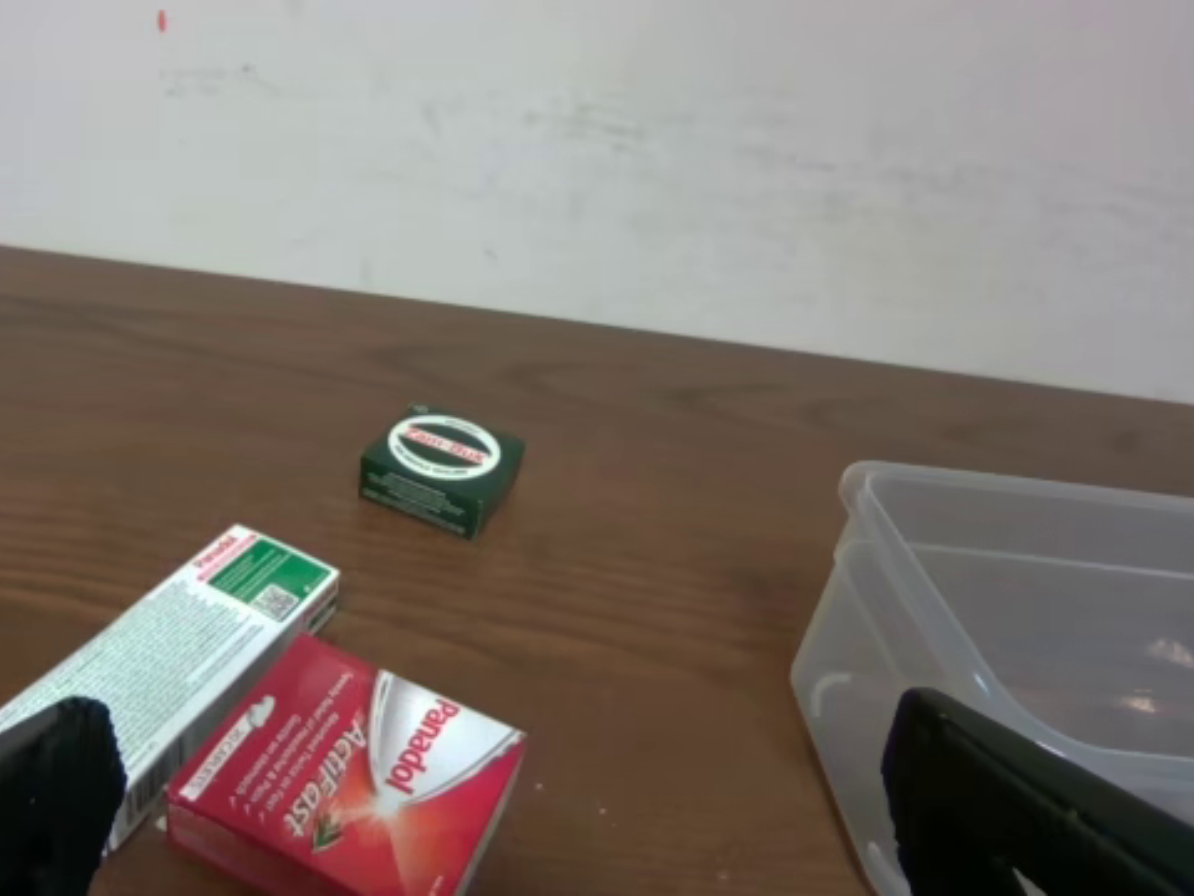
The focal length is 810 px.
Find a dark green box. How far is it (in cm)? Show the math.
Pixel: (441, 464)
Edges: (373, 440), (505, 493)
Size in pixels = sqrt((505 - 373)^2 + (493 - 440)^2) = 142 px
True size ≈ 7.0 cm
Distance = focal length * true size / size in pixels = 810 * 7.0 / 142 = 39.9 cm
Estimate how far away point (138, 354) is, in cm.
48.6
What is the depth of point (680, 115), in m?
0.535
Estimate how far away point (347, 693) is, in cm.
26.3
